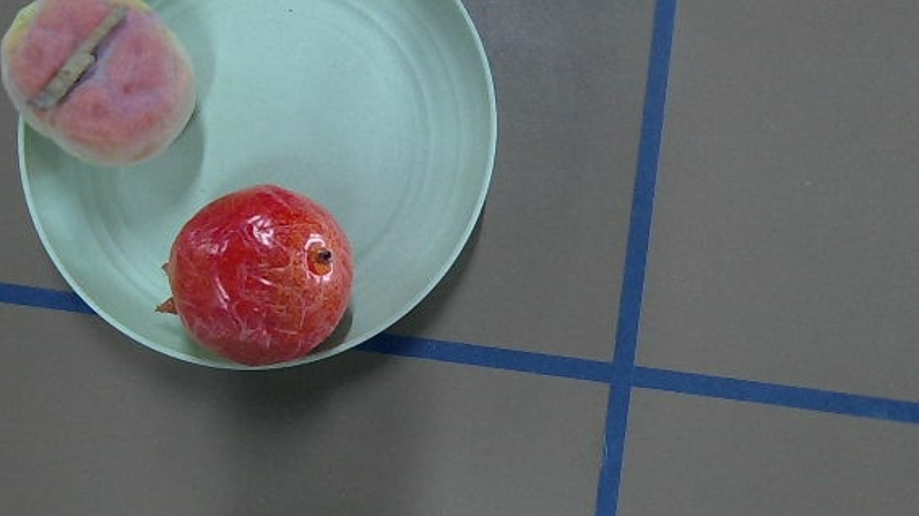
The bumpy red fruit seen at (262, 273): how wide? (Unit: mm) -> 77 mm
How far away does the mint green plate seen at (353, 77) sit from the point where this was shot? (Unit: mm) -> 384 mm
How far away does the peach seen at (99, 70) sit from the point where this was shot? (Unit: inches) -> 12.6 in
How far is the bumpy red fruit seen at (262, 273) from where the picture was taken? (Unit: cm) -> 30.6 cm
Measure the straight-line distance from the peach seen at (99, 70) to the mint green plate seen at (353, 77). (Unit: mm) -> 124 mm
